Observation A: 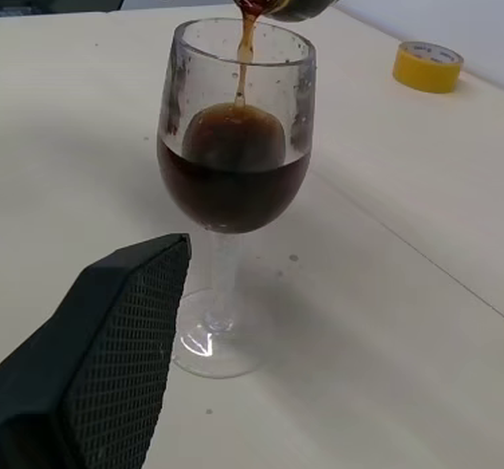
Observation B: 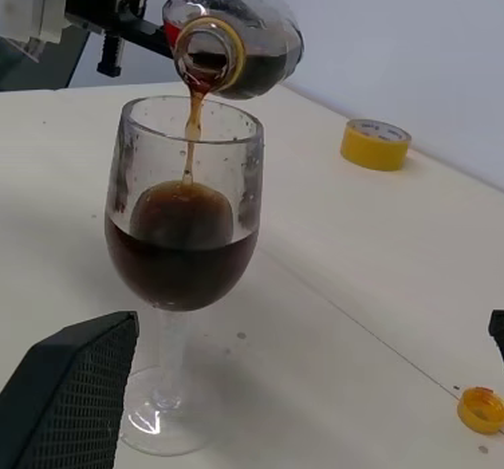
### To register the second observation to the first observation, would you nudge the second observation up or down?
up

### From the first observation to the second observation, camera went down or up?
up

